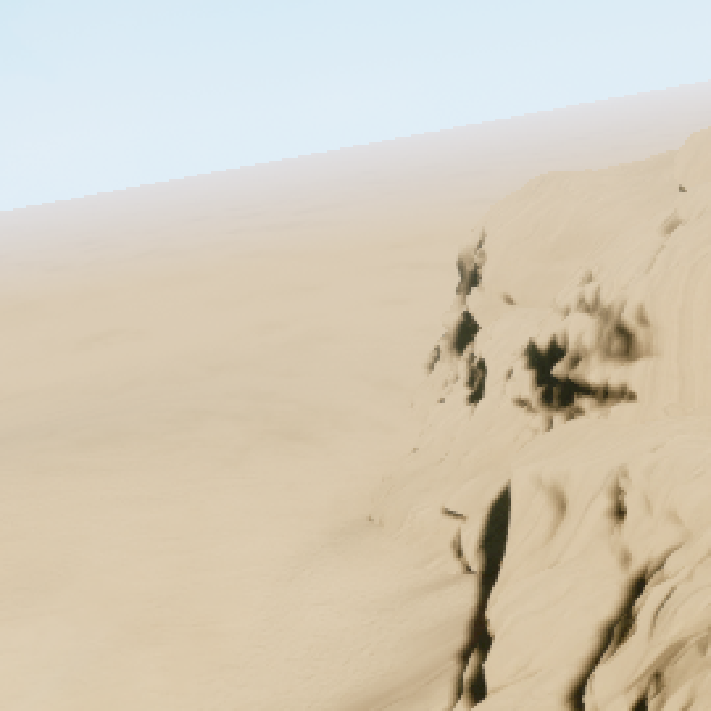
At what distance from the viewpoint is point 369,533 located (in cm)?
4495

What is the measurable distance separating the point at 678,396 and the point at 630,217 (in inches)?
996

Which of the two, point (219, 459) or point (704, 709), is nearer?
point (704, 709)

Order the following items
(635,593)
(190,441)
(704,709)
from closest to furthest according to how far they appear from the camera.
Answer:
(704,709) → (635,593) → (190,441)

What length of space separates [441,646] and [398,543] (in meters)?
11.1

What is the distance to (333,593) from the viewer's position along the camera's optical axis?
39072mm

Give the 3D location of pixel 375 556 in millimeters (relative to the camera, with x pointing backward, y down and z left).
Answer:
(-42244, 10558, -1041)

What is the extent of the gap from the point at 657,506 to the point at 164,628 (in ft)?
75.2

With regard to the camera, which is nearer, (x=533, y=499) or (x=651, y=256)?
(x=533, y=499)

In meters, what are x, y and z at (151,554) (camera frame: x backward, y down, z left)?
(-41.97, 10.32, 10.37)

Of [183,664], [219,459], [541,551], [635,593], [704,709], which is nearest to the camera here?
[704,709]

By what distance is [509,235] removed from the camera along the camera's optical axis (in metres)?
61.9

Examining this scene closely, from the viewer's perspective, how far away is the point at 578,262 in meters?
56.2

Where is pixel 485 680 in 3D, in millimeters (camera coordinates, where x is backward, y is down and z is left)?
(-23536, 9640, -3852)

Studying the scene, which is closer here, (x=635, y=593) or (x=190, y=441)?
(x=635, y=593)

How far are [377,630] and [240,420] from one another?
3115cm

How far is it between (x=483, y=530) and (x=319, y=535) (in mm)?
10287

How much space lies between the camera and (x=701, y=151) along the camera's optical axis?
45148 millimetres

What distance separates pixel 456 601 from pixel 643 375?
41.2 ft

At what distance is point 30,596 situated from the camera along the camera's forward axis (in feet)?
124

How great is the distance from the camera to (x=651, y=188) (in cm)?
5809

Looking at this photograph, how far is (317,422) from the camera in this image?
2519 inches

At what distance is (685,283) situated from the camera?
105ft
